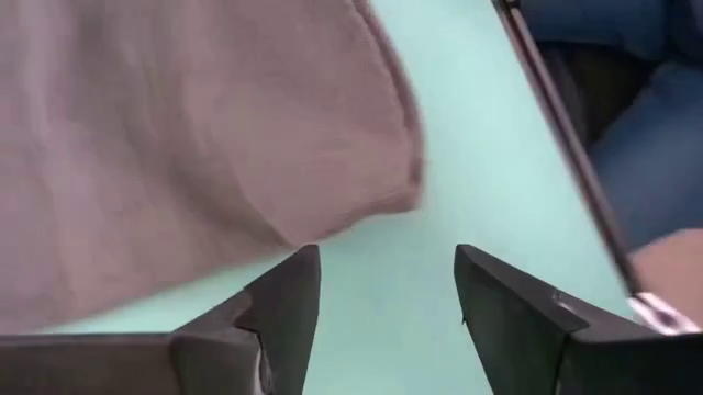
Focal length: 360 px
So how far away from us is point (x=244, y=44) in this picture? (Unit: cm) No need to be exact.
23 cm
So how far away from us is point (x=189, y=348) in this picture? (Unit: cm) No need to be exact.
4 cm
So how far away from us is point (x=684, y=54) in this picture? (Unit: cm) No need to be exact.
51 cm
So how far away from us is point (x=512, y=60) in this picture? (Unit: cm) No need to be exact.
26 cm
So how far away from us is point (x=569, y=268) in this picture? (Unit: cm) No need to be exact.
23 cm
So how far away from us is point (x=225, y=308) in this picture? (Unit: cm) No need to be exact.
7 cm
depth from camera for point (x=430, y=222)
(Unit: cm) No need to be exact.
23 cm
